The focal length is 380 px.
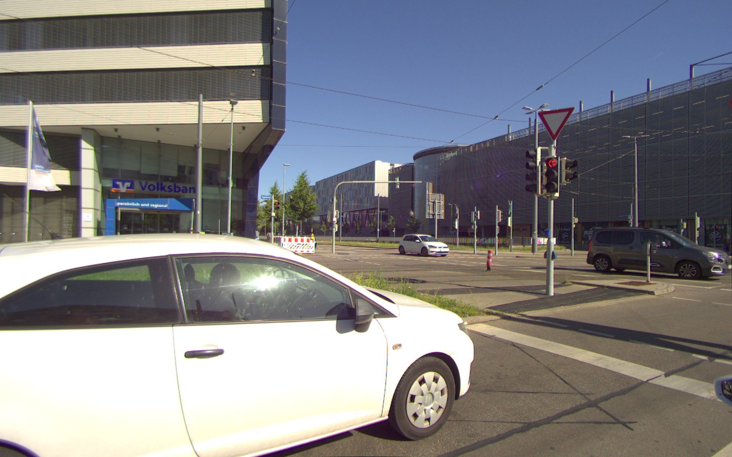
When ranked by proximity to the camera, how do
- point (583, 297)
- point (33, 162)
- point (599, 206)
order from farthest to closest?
1. point (599, 206)
2. point (33, 162)
3. point (583, 297)

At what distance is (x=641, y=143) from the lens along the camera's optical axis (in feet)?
189

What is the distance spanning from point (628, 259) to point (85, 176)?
33.0 meters

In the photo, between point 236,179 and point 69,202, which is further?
point 236,179

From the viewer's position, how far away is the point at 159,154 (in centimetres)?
3092

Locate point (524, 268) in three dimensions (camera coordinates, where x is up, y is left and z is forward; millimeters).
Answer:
(-1430, -6165, 14888)

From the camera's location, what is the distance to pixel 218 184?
3284 centimetres

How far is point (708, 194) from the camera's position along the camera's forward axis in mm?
50382

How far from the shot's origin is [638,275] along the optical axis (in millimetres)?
13029

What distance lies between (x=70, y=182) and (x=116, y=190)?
332cm

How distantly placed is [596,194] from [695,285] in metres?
61.2

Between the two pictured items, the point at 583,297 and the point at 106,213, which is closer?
the point at 583,297

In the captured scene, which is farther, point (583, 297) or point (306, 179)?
point (306, 179)

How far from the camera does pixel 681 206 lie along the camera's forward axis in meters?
53.0

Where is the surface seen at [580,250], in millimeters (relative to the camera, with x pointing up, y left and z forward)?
(-794, -9090, 16152)

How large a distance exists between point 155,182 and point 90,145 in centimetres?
492

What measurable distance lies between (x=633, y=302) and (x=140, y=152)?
33617 mm

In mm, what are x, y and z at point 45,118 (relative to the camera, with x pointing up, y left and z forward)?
(7528, 22446, 26025)

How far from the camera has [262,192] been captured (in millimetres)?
22566

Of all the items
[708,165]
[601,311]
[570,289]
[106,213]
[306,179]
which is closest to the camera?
[601,311]

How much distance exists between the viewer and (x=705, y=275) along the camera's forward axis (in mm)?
13222

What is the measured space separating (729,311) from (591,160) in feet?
237

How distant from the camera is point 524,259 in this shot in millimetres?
20507
